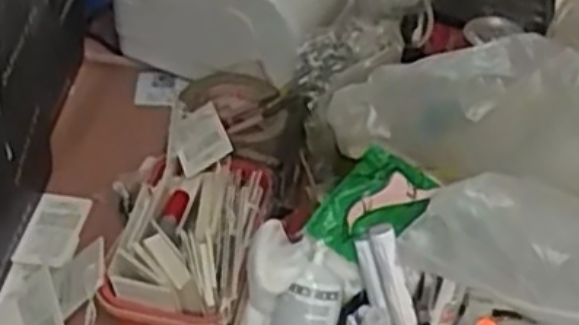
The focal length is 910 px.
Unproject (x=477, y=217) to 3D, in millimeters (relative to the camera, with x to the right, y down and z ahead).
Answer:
(104, 30, 508)

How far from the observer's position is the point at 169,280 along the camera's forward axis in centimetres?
59.7

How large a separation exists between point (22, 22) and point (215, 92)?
0.913 ft

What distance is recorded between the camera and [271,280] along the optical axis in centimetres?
54.7

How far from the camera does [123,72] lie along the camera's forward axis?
876 millimetres

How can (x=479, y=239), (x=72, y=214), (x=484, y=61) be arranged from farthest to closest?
(x=72, y=214)
(x=484, y=61)
(x=479, y=239)

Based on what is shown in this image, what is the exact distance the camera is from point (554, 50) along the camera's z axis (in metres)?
0.623

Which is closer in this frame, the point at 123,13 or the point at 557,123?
the point at 557,123

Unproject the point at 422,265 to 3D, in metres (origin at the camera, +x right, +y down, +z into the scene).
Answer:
(0.078, 0.060, 0.539)

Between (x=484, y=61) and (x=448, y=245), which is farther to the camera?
(x=484, y=61)

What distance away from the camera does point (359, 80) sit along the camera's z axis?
64.2cm

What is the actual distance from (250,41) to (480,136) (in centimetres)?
35.1

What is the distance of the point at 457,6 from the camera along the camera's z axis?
0.946m

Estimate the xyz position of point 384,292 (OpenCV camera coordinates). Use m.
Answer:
(0.056, 0.077, 0.546)

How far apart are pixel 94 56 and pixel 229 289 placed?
37.9 centimetres

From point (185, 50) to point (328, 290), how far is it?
379mm

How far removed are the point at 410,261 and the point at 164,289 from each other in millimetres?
168

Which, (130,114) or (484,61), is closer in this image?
(484,61)

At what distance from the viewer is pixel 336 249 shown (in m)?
0.565

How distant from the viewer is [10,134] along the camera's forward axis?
1.807 feet

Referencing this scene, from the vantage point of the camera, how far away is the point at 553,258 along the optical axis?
48.6 cm

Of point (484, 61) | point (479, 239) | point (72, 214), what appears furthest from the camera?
point (72, 214)

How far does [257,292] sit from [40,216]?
0.247m
